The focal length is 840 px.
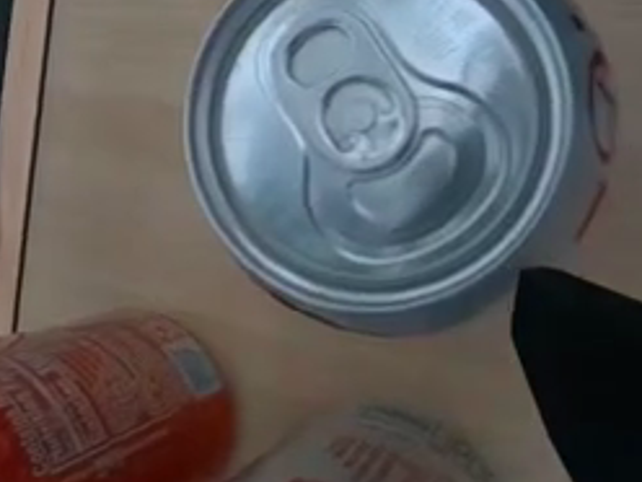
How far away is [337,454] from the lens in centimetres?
18.6

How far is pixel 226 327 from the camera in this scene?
10.08 inches

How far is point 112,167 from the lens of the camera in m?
0.27

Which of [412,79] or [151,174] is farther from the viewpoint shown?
[151,174]

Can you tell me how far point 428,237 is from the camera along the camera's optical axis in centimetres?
11.6

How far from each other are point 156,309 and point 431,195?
0.16 metres

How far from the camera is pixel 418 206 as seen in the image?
0.382ft

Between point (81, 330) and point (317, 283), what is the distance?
4.72 inches

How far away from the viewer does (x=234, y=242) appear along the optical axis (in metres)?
0.12

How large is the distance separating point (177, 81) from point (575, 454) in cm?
18.6

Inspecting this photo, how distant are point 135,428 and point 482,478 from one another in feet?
0.30

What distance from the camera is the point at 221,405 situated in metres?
0.24

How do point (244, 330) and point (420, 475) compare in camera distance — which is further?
point (244, 330)

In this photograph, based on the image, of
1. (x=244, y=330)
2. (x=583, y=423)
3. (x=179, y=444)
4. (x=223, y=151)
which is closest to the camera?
(x=583, y=423)

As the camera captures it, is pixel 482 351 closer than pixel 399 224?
No

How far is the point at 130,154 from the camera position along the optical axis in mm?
263

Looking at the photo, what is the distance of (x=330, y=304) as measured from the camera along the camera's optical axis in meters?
0.12

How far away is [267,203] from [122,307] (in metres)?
0.16

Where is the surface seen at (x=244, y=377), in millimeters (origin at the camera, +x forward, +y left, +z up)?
(255, 24, -40)

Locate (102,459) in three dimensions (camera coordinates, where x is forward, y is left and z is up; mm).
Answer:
(180, 47, -47)

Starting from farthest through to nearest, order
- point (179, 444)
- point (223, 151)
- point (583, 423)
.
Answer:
point (179, 444) > point (223, 151) > point (583, 423)

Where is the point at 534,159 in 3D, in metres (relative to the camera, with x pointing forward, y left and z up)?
(0.116, -0.027, 0.011)
